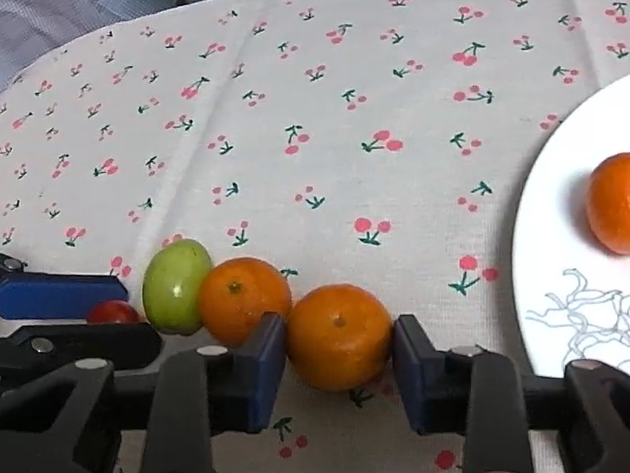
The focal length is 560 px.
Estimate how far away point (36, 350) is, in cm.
14.9
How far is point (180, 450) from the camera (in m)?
0.07
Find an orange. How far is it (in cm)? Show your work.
Location: (338, 337)
Edges: (338, 284), (338, 392)
Size in the image = 392 − 284 = 108 px
Actual size ≈ 2.8 cm
Depth = focal length × actual size ÷ size in the image = 560 × 2.8 ÷ 108 = 14.5 cm
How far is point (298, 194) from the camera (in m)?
0.23
